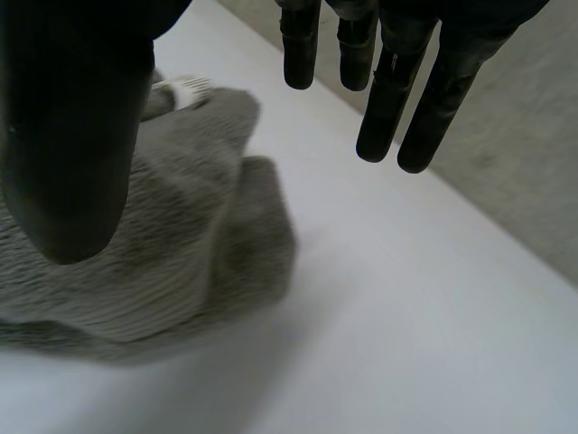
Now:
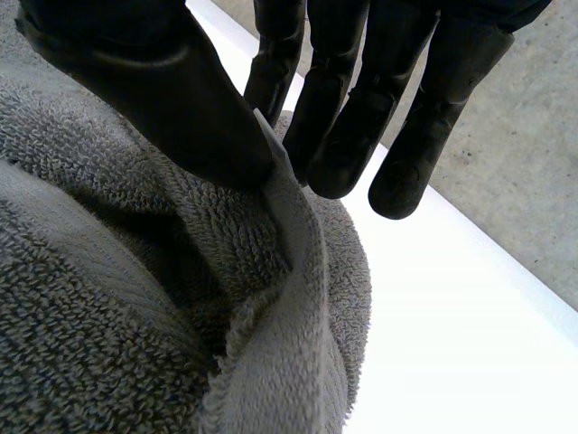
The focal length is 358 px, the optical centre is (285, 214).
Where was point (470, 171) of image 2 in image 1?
[488, 173]
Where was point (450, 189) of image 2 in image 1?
[471, 190]
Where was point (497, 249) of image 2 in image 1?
[512, 244]
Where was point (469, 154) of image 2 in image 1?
[487, 158]
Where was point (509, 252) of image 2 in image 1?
[526, 246]
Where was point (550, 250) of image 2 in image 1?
[564, 245]
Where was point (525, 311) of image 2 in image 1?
[529, 303]
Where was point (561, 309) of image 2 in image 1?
[570, 299]
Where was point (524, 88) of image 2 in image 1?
[537, 97]
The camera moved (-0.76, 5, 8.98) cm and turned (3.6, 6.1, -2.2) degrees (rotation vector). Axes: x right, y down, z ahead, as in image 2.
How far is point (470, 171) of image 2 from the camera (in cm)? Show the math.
In image 1: (488, 173)
Lens distortion: small
With the camera's turn undone = (488, 173) rotated by (-3.6, -6.1, 2.2) degrees = (440, 204)
Shift in y = 204 - 171 = 33 px
Pixels from centre = 204 - 214 = -10 px
Depth = (focal length × move down - pixels from centre × move ahead) / shift = (358 × 5 - (-10) × 8.98) / 33 = (1790 - (-89.8)) / 33 = 1879.8 / 33 = 57.0 cm
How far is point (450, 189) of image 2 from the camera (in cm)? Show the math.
In image 1: (471, 190)
Lens distortion: small
With the camera's turn undone = (471, 190) rotated by (-3.6, -6.1, 2.2) degrees = (425, 219)
Shift in y = 219 - 189 = 30 px
Pixels from centre = 219 - 214 = 5 px
Depth = (focal length × move down - pixels from centre × move ahead) / shift = (358 × 5 - 5 × 8.98) / 30 = (1790 - 44.9) / 30 = 1745.1 / 30 = 58.2 cm
